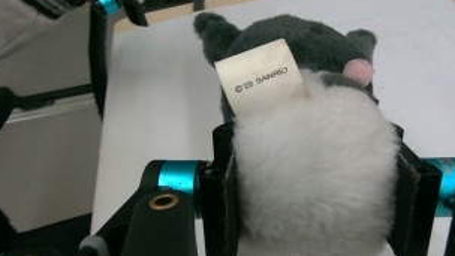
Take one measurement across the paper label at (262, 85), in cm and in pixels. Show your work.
Real span ≈ 1.6 cm
Endpoints: (250, 50), (271, 107)
Span in pixels = √((271 − 250)² + (107 − 50)²) = 61 px
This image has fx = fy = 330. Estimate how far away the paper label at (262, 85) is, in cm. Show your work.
Depth = focal length × real span ÷ span in pixels = 330 × 1.6 ÷ 61 = 8.7 cm
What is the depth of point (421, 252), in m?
0.081
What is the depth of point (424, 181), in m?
0.075
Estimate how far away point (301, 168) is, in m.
0.082
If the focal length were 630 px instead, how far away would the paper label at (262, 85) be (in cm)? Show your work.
Depth = focal length × real span ÷ span in pixels = 630 × 1.6 ÷ 61 = 16.5 cm
